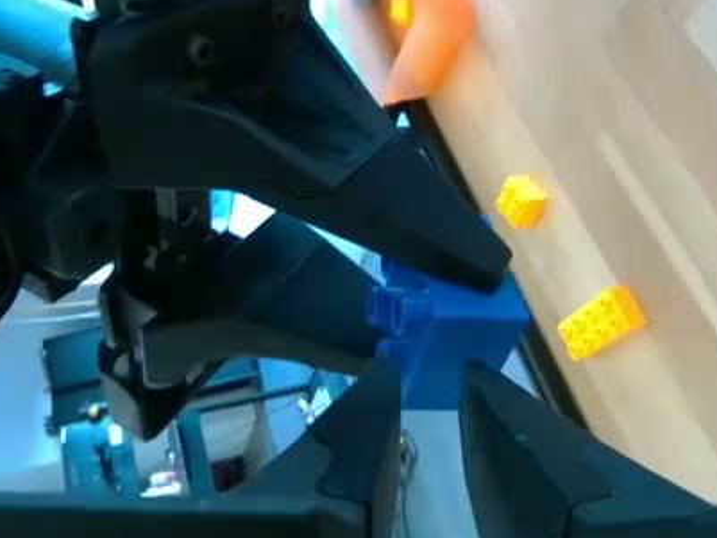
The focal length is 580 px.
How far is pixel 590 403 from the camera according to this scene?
1.535 ft

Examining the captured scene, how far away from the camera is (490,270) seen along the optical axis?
0.118 metres

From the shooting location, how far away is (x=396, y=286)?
12.4 centimetres

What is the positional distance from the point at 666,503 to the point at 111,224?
134 millimetres

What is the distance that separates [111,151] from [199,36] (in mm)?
28

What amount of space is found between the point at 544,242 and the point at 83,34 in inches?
17.34

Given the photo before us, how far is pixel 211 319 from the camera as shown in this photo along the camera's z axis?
15.5cm

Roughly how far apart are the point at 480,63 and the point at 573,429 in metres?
0.536

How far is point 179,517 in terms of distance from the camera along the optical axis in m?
0.035

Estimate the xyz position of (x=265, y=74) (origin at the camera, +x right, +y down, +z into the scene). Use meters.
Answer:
(-0.021, -0.044, 0.134)

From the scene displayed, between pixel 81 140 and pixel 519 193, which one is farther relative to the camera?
pixel 519 193

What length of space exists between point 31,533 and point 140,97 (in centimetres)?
9.0

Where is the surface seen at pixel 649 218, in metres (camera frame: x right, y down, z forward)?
(0.201, -0.035, 0.393)

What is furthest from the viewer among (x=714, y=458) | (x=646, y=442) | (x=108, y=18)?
(x=646, y=442)

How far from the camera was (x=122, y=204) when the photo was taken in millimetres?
147

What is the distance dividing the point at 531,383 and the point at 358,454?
0.474 meters

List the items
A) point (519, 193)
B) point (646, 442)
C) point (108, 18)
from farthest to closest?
point (519, 193)
point (646, 442)
point (108, 18)

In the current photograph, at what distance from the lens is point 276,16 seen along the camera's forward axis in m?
0.132

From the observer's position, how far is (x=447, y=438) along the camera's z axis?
236.2 centimetres

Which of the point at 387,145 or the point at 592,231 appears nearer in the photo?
the point at 387,145

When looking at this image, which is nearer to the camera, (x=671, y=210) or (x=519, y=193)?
(x=671, y=210)

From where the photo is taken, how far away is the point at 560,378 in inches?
19.40

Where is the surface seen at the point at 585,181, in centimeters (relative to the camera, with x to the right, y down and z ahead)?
(17.7, -6.8, 44.6)
